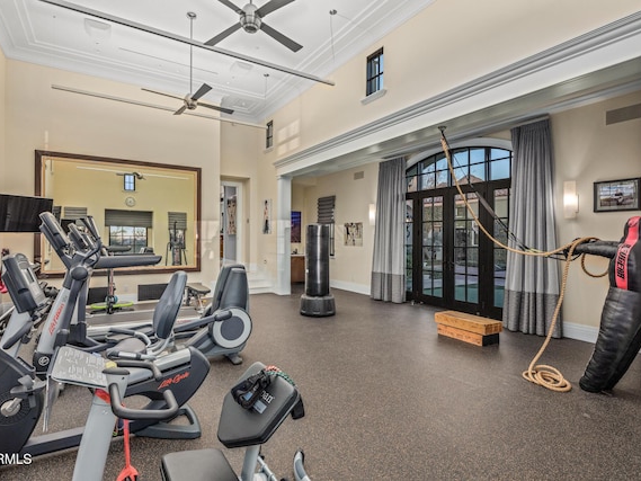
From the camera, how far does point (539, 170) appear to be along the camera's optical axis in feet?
17.4

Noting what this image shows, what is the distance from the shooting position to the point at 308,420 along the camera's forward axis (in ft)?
9.05

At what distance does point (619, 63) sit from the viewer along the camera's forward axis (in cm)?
318

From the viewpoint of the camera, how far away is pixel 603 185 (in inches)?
189

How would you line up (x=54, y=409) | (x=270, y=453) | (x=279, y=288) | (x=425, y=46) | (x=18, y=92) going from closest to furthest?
(x=270, y=453), (x=54, y=409), (x=425, y=46), (x=18, y=92), (x=279, y=288)

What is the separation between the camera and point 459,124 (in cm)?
482

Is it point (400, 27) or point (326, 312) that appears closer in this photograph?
point (400, 27)

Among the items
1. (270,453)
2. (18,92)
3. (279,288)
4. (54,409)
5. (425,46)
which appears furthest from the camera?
(279,288)

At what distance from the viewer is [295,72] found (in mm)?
5351

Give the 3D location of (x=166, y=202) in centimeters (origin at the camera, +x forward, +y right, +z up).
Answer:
(775, -336, 83)

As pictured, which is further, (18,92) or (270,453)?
(18,92)

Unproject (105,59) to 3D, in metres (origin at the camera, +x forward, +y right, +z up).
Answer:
(6.73, -4.08, 3.44)

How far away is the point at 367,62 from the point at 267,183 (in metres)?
4.09

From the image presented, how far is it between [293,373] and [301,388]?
1.32 feet

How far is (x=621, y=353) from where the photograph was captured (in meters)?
3.12

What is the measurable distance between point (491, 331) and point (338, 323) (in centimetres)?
226

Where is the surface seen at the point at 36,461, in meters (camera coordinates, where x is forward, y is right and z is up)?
(2.18, -1.75, -1.36)

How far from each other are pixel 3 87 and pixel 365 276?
26.3 ft

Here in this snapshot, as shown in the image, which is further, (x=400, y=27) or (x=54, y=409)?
(x=400, y=27)

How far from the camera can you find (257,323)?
230 inches

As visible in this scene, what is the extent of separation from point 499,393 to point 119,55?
7.96 meters

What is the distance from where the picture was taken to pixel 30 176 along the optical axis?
6.44 m

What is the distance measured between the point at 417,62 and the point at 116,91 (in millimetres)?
5871
